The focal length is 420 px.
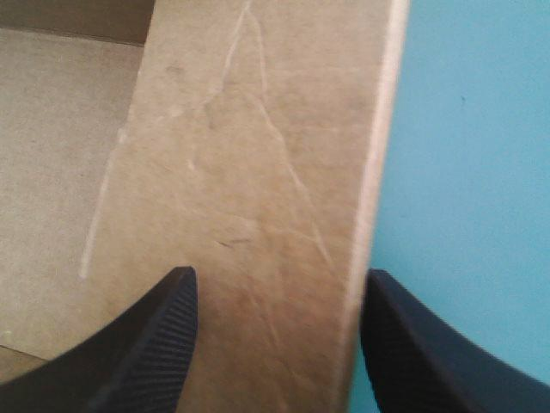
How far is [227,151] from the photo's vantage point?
0.434ft

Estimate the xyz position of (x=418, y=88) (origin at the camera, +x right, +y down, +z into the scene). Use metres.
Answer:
(0.074, -0.050, 0.218)

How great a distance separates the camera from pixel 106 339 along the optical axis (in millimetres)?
81

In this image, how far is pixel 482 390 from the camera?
0.217ft

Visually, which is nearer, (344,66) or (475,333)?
(344,66)

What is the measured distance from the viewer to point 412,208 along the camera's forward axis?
0.688 feet

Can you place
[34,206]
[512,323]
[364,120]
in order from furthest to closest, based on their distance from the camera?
[34,206], [512,323], [364,120]

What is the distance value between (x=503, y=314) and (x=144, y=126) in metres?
0.176

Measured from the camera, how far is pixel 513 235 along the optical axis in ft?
0.658

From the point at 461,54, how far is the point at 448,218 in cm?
8.4

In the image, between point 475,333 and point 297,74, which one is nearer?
point 297,74

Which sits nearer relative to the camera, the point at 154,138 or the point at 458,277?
the point at 154,138

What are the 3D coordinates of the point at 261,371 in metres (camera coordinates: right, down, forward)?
(-0.003, 0.050, 0.116)

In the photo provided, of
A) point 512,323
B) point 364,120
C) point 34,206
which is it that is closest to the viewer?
point 364,120

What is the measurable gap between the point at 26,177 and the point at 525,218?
0.266 m

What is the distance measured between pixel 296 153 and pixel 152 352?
65mm

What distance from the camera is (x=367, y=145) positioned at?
0.381 ft

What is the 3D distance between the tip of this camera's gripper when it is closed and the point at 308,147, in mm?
44

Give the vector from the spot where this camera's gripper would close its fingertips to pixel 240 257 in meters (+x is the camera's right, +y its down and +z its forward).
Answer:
(-0.011, -0.011, 0.002)

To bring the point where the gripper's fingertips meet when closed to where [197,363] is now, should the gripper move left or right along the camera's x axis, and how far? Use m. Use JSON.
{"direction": "left", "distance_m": 0.024}

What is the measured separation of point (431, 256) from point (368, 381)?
6.6 centimetres

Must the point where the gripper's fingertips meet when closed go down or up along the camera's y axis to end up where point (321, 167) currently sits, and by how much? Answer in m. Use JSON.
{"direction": "up", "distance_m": 0.038}

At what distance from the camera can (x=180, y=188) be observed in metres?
0.136

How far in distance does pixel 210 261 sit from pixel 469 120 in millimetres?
153

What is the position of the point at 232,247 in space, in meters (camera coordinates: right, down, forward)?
(-0.012, 0.018, 0.126)

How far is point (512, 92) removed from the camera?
0.210m

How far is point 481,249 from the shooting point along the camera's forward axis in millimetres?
202
